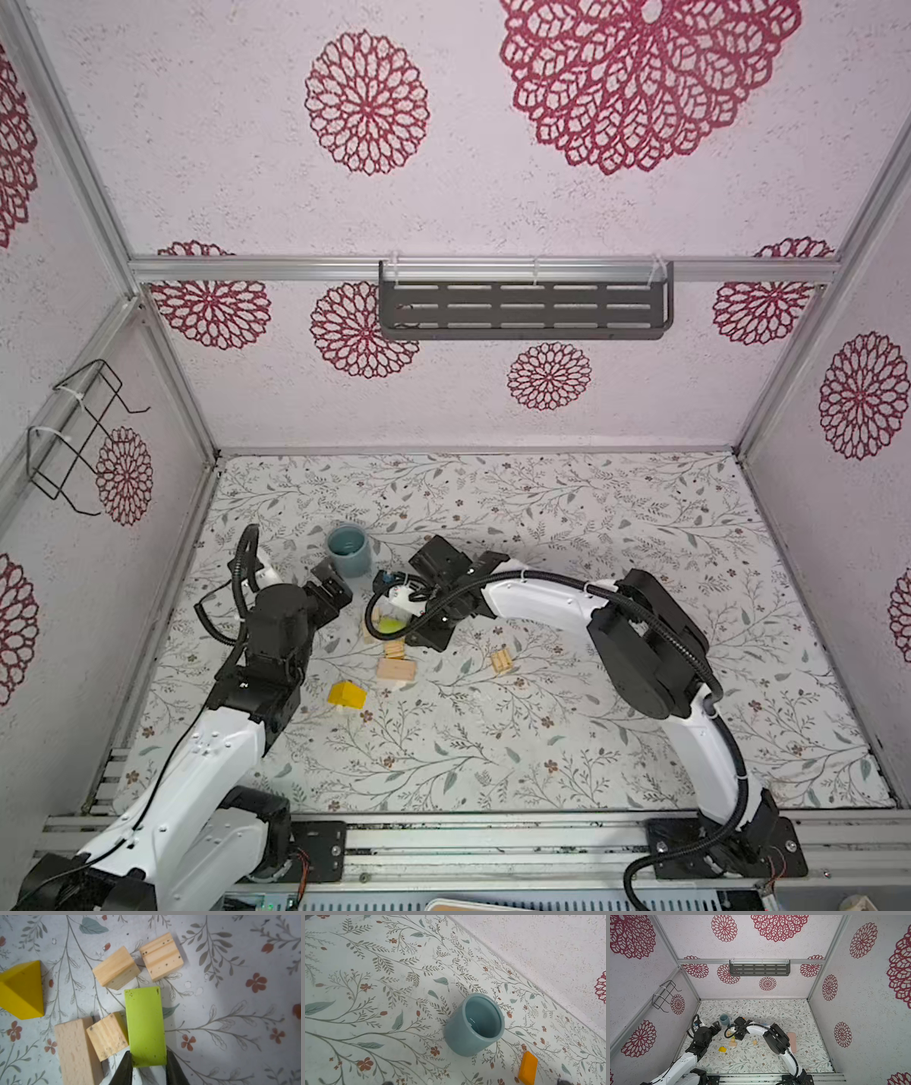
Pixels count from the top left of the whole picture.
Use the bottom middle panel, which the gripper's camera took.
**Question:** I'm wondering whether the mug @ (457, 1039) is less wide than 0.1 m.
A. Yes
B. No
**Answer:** A. Yes

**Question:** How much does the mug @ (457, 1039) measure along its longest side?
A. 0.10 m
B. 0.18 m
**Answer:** A. 0.10 m

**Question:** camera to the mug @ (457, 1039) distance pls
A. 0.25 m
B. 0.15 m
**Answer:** A. 0.25 m

